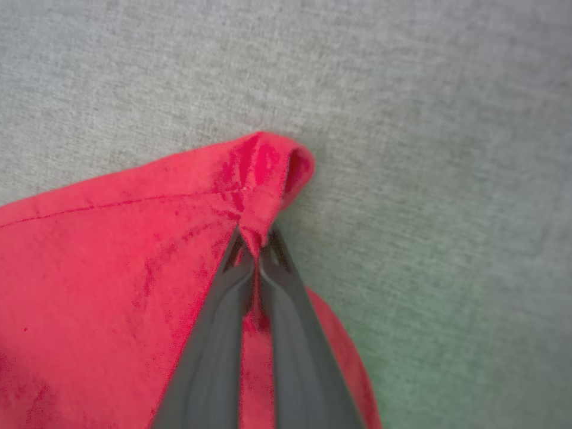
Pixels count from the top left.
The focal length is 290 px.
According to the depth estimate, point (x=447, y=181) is 9.4 cm from the camera.
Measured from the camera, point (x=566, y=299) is 9.4 cm away.
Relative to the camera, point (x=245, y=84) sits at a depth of 9.7 cm.
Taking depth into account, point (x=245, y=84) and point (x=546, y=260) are 10.9 cm apart.
